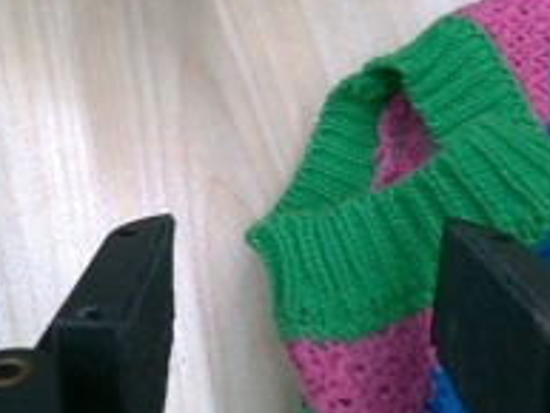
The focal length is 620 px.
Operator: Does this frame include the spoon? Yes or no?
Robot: No.
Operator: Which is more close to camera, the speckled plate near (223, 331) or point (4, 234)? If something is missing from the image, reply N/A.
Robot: N/A
